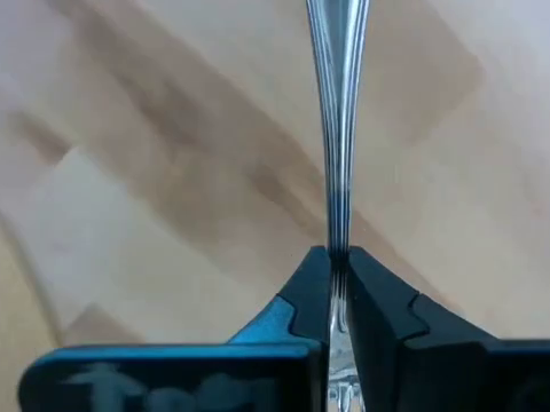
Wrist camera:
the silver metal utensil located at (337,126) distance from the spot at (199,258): 9 cm
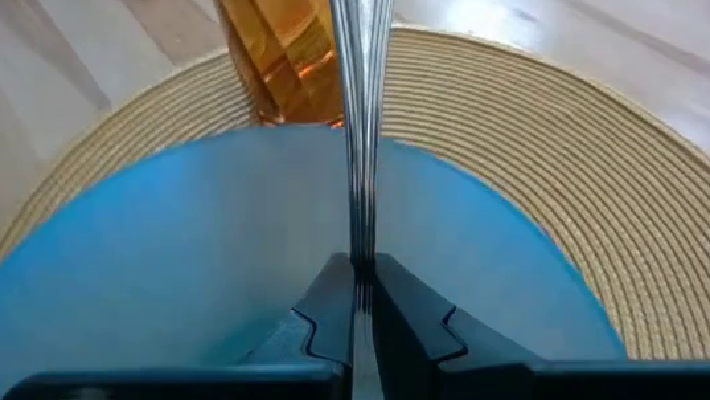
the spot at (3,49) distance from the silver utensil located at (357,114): 29 cm
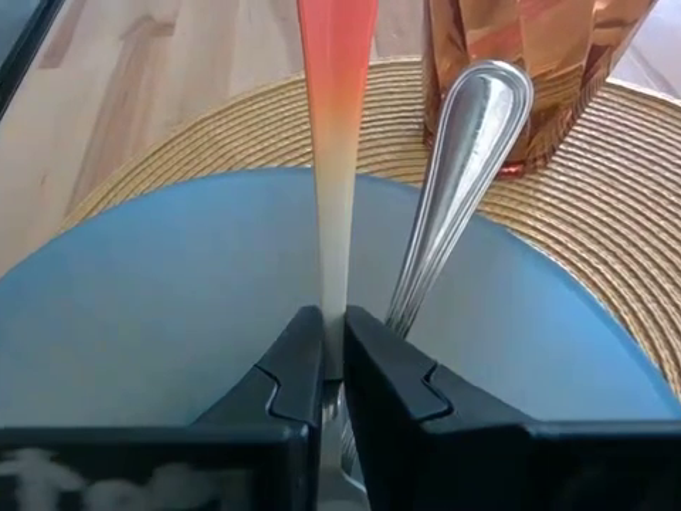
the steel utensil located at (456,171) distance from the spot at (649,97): 19 cm
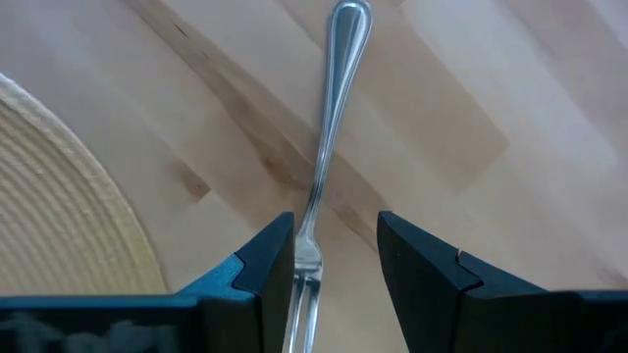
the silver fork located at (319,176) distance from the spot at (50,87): 13 cm
